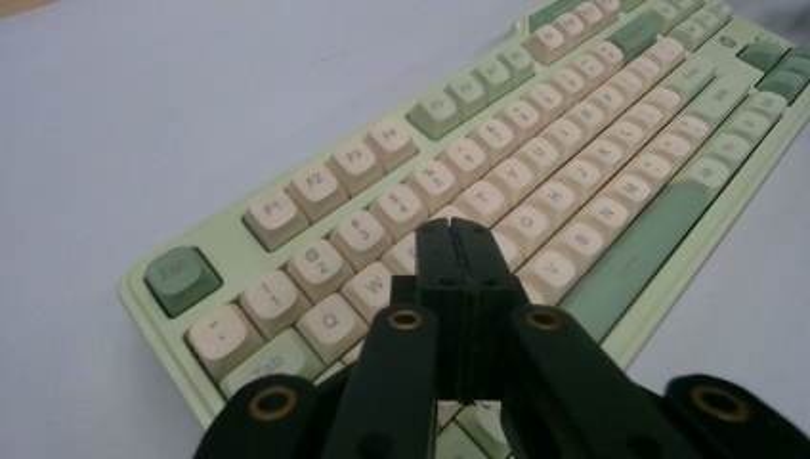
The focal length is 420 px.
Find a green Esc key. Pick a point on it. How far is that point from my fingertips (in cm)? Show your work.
Where the fingertips would meet: at (440, 257), depth ~ 11.4 cm
Green Esc key: at (180, 278), depth ~ 13.4 cm
Ahead = object depth - fingertip depth = 13.4 - 11.4 = 2.0 cm
Right of the fingertips ~ -8.2 cm
Down from the fingertips ~ 0.8 cm
Straight-line distance = sqrt(ahead**2 + right**2 + down**2) = sqrt(2.0**2 + (-8.2)**2 + 0.8**2) = 8.5 cm
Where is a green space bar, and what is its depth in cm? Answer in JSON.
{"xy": [608, 287], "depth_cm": 14.8}
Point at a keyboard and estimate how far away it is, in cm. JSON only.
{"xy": [596, 142], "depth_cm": 18.8}
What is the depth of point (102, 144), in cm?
21.7
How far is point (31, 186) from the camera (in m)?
0.200
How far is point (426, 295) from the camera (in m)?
0.073
